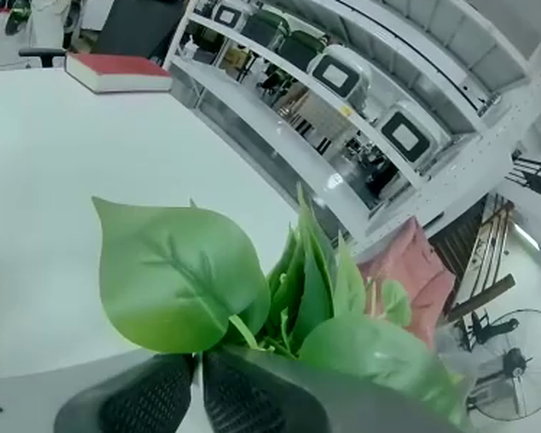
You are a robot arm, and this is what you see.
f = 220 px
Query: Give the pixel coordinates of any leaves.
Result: (180, 274)
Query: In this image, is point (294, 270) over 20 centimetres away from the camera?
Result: No
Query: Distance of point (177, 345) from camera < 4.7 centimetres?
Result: No
